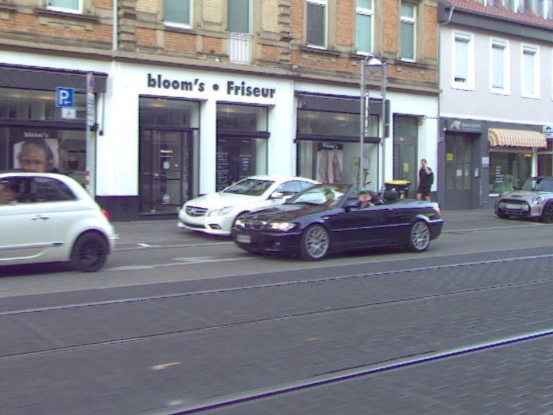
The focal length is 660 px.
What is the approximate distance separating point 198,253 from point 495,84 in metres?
20.6

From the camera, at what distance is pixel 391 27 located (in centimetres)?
2425

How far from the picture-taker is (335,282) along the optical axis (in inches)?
331

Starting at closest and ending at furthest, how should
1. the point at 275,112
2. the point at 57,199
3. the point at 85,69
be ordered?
the point at 57,199, the point at 85,69, the point at 275,112

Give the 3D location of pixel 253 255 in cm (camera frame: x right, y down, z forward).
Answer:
(-43, 78, 1133)

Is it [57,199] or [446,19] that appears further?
[446,19]

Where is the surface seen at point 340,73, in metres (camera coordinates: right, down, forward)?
(2.05, -4.31, 22.39)

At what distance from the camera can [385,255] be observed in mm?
11066

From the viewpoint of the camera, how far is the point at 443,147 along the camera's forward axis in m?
29.2

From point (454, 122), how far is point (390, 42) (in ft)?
14.4

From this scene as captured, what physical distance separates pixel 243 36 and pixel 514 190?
10.2m

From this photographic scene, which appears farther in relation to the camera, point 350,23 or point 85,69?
point 350,23

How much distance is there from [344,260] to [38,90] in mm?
9990

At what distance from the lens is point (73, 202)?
30.9 feet

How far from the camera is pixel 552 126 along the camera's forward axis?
30.6 meters

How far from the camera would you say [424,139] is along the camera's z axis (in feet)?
84.6

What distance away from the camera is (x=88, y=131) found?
17.1m

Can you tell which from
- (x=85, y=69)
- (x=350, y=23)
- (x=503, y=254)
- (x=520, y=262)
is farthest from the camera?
(x=350, y=23)

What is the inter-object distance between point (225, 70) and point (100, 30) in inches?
161

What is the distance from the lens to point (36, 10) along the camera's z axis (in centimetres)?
1541

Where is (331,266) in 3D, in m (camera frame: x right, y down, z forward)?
(0.73, 0.81, 9.75)

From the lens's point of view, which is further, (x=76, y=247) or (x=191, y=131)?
(x=191, y=131)

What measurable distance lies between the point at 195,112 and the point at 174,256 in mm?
8877
